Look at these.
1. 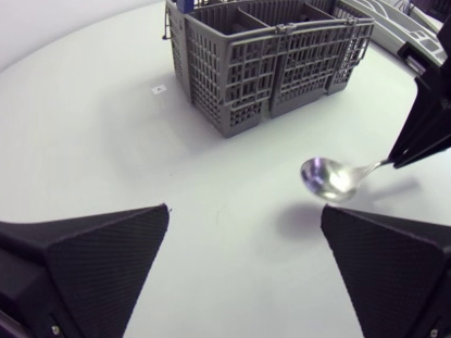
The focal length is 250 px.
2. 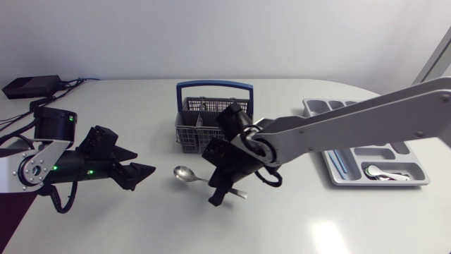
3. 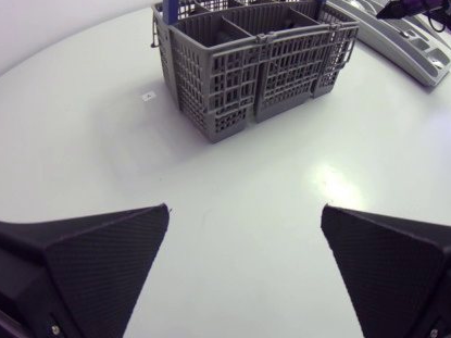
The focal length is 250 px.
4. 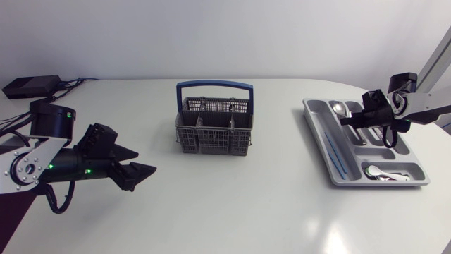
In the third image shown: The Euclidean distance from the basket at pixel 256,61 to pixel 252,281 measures nineteen centimetres.
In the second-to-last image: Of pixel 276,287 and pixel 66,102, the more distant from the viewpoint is pixel 66,102.
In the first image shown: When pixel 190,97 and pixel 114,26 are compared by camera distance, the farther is pixel 114,26.
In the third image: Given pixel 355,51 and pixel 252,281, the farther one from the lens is pixel 355,51.
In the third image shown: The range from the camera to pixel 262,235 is twenty-one centimetres.
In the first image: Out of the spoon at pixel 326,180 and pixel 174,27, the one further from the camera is pixel 174,27.
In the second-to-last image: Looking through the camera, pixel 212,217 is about twenty-two centimetres away.
